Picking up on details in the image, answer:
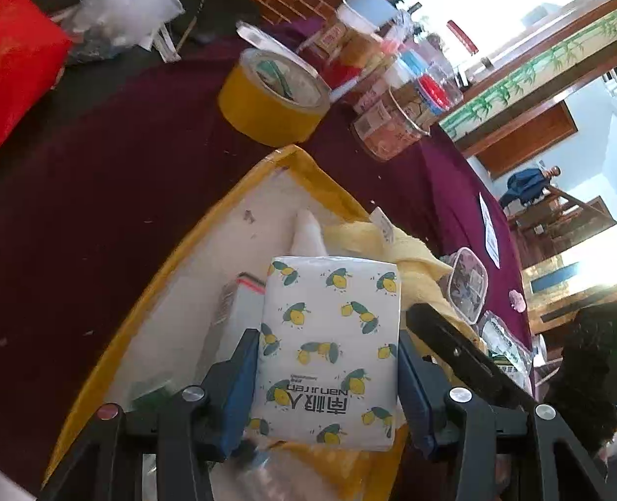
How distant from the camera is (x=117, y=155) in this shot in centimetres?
17.6

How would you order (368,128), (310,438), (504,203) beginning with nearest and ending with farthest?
(310,438)
(368,128)
(504,203)

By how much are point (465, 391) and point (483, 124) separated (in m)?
1.548

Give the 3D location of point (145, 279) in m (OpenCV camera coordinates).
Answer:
(-0.098, 0.017, 0.163)

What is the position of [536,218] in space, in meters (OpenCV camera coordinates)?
(2.718, -0.405, 2.832)

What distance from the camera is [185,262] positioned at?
0.172 metres

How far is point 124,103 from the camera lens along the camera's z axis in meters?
0.190

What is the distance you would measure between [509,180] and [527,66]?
96.81 inches

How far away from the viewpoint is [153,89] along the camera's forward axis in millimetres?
212

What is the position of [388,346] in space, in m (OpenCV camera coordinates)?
(0.028, 0.034, 0.101)

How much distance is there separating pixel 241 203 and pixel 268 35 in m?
0.298

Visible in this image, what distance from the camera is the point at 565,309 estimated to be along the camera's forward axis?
1.678 m

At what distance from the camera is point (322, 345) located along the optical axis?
0.333 ft

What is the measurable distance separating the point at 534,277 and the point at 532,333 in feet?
1.691

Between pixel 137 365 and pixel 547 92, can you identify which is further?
pixel 547 92

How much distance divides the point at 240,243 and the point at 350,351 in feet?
0.419

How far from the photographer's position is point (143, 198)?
0.180 metres

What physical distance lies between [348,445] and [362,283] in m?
0.060

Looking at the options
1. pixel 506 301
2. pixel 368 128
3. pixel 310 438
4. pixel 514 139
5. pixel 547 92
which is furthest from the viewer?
pixel 514 139

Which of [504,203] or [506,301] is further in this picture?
[504,203]

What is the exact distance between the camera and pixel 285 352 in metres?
0.101

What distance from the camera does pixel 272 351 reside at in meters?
0.101

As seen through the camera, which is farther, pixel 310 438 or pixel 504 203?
pixel 504 203
